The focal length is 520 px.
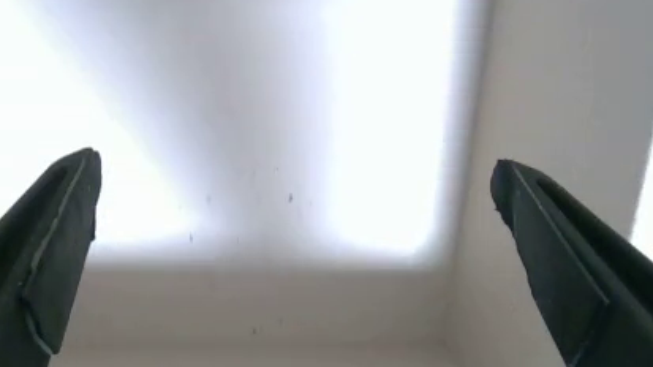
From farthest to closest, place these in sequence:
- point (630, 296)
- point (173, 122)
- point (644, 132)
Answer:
point (173, 122), point (644, 132), point (630, 296)

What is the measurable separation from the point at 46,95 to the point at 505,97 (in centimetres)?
25.3

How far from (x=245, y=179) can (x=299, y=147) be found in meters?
0.037

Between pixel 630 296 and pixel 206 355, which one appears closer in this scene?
pixel 630 296

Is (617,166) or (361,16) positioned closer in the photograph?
(617,166)

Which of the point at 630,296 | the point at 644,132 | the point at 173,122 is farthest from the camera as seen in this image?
the point at 173,122

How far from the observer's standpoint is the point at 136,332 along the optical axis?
1.021 feet

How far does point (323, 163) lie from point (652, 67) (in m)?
0.166

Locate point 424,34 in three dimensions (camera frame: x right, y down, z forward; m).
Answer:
(0.056, -0.087, 0.311)

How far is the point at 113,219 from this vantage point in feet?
0.966

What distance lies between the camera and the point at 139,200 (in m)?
0.295

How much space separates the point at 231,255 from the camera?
0.316 meters

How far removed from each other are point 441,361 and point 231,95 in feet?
0.674

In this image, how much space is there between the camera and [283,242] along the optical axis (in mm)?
321

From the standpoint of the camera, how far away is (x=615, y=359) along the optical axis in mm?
92

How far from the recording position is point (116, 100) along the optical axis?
0.923ft

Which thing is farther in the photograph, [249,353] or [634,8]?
[249,353]

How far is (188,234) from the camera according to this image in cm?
30.7

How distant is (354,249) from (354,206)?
0.028 meters

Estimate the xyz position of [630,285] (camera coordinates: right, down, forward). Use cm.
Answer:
(5.1, 1.7, 9.5)

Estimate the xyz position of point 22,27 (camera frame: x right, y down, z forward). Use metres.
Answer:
(-0.165, -0.085, 0.263)

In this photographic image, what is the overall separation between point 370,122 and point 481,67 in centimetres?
7.0

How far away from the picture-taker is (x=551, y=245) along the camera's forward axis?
0.108 meters
